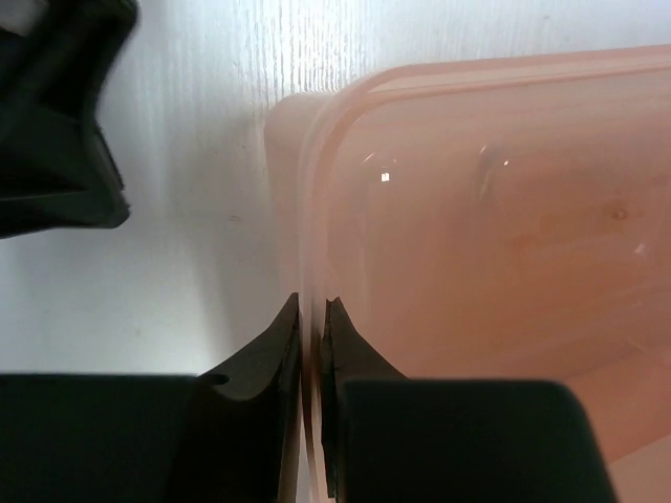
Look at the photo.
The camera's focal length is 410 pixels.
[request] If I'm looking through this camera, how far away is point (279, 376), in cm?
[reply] Approximately 7.8cm
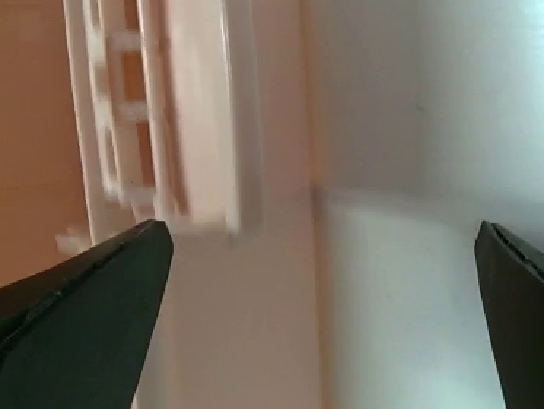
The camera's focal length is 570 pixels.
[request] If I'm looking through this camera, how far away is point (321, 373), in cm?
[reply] Approximately 28.3cm
